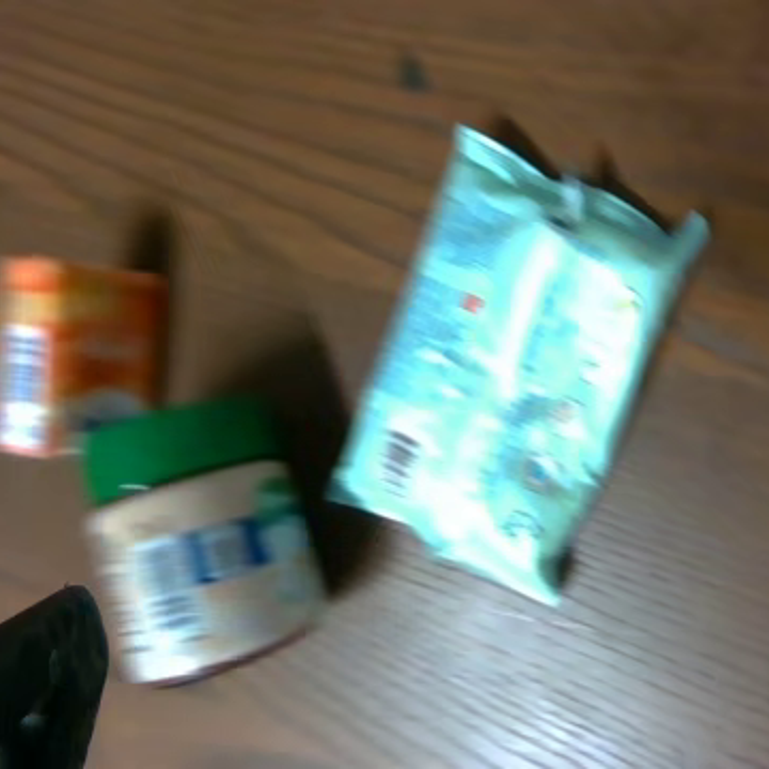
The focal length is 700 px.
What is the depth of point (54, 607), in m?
0.086
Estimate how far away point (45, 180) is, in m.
0.323
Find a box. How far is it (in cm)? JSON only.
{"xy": [80, 312], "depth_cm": 26.0}
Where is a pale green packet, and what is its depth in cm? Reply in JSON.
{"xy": [550, 270], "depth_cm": 20.2}
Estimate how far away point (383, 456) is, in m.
0.227
